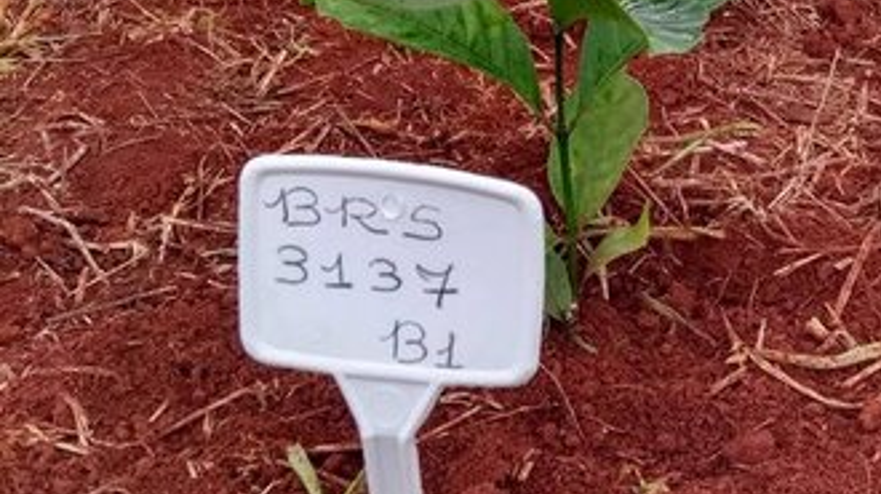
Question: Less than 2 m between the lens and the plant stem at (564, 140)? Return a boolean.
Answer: True

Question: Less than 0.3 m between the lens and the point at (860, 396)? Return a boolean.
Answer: False

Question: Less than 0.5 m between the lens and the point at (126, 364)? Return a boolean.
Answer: False

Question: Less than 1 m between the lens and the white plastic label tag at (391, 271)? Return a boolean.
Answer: True

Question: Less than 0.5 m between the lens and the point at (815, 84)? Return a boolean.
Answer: False

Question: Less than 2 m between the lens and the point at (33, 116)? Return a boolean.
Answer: True

